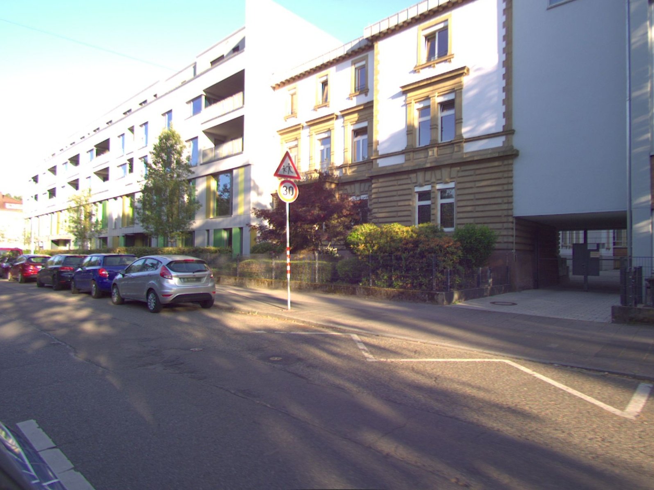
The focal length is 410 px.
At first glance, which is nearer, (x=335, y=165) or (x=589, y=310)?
(x=589, y=310)

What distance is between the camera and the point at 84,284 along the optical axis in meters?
14.4

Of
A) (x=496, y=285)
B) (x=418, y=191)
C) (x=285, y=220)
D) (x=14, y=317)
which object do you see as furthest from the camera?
(x=418, y=191)

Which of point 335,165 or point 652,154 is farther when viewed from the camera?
point 335,165

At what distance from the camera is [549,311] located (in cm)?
1032

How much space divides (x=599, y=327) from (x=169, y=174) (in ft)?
81.5

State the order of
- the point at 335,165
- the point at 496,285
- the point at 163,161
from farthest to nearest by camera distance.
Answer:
the point at 163,161 > the point at 335,165 > the point at 496,285

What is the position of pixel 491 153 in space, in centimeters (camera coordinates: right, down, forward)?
(649, -350, 1579)

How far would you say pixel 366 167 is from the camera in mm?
20928

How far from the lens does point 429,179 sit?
58.7 ft

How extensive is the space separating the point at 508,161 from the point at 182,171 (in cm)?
2380

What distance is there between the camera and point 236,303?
12.3 meters

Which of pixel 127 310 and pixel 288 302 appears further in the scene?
pixel 288 302

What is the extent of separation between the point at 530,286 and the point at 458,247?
20.8 feet

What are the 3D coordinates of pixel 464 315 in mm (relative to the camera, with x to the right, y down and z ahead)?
(3420, 1698, 10014)

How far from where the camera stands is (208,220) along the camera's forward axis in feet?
93.7

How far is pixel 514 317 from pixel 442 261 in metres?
2.75

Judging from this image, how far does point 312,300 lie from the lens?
42.1 ft

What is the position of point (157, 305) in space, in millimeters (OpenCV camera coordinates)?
(-4259, 1479, 10427)

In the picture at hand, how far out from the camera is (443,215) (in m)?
18.0

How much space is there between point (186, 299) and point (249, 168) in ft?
52.1

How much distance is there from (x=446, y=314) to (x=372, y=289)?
10.7 ft

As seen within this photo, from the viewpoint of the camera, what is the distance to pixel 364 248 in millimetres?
13520
